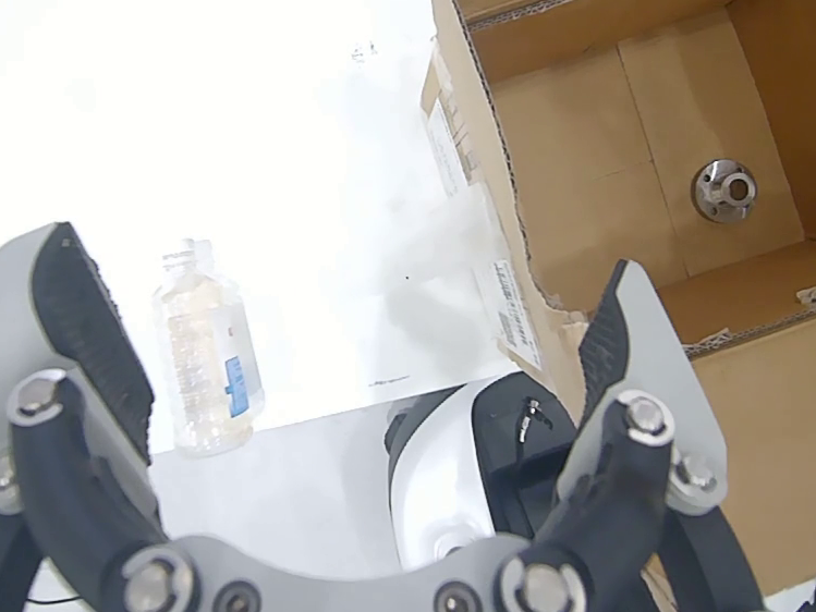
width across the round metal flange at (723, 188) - 52 millimetres
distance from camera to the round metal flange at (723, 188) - 436 millimetres
